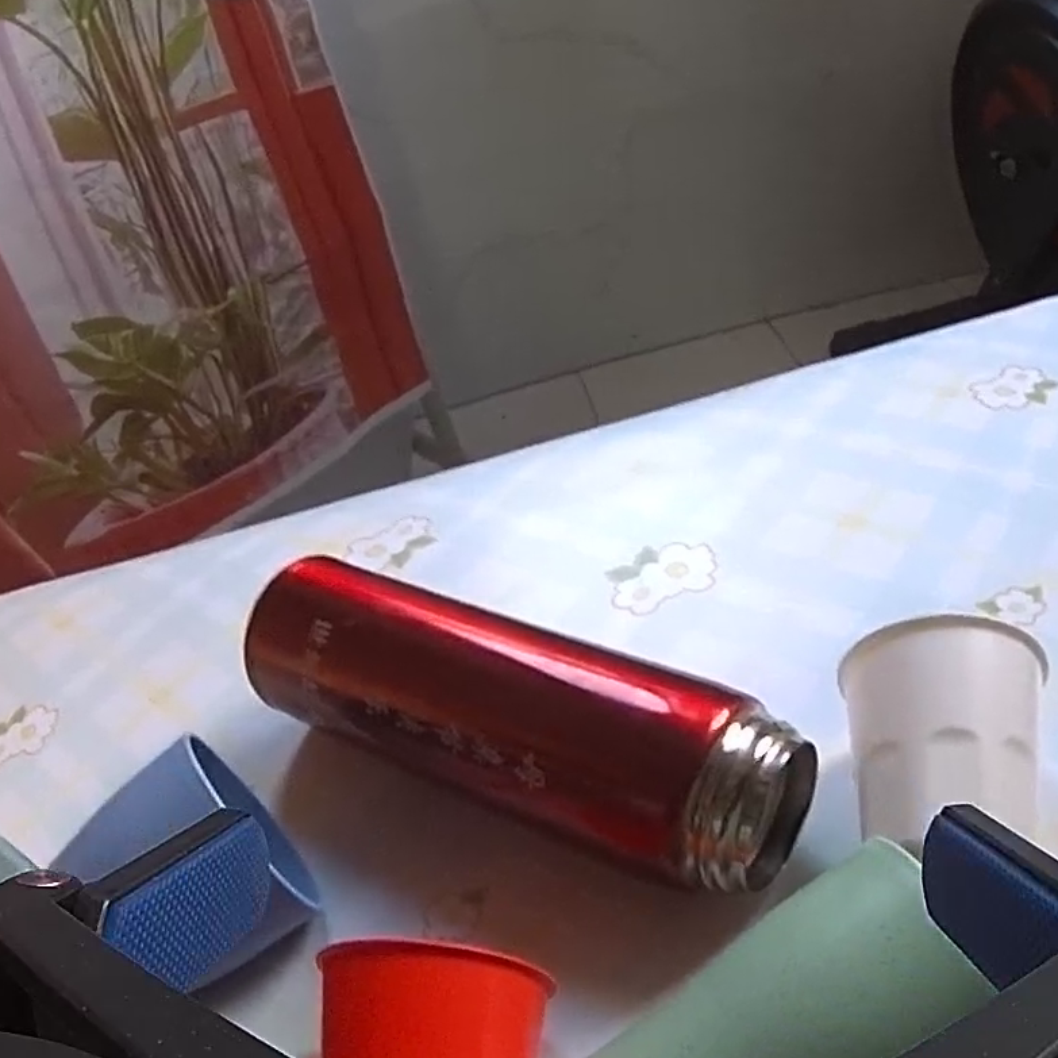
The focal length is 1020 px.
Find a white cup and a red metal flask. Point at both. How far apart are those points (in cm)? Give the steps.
White cup: pixel (938, 692), depth ≈ 26.8 cm
Red metal flask: pixel (668, 770), depth ≈ 27.1 cm
Difference in the image plane ≈ 7.7 cm
Depth difference = 27.1 − 26.8 = 0.3 cm
Distance = √(difference in the image plane² + depth difference²) = √(7.7² + 0.3²) = 7.7 cm
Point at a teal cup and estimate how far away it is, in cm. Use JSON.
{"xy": [841, 978], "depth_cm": 20.2}
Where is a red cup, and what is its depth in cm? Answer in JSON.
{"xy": [412, 1015], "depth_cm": 22.7}
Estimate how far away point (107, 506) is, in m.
0.954
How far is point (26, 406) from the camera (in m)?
0.851
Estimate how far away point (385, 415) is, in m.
1.158
